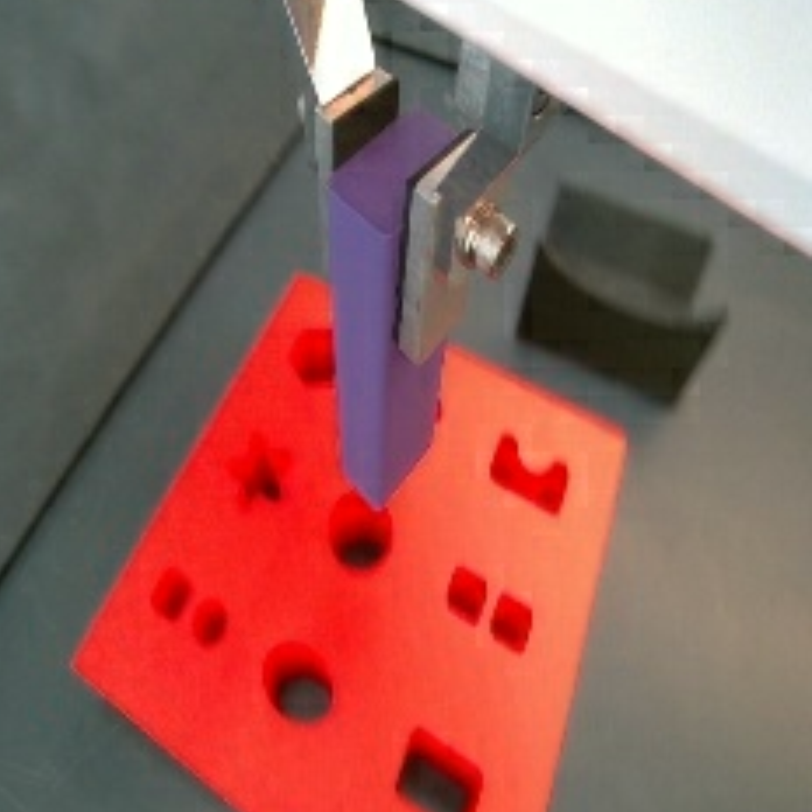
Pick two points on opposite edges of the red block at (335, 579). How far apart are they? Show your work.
Physical size: about 22.9 cm
Edges: (166, 497), (572, 694)
Size in the image = sqrt((572 - 166)^2 + (694 - 497)^2) = 451 px
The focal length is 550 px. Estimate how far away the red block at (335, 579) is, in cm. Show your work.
Distance from the camera = focal length * physical size / size in the image = 550 * 22.9 / 451 = 27.9 cm
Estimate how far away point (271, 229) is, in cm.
47.8
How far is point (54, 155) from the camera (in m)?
0.377
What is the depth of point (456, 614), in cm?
28.1
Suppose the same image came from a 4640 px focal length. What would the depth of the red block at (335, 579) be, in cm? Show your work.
Distance from the camera = focal length * physical size / size in the image = 4640 * 22.9 / 451 = 235.6 cm
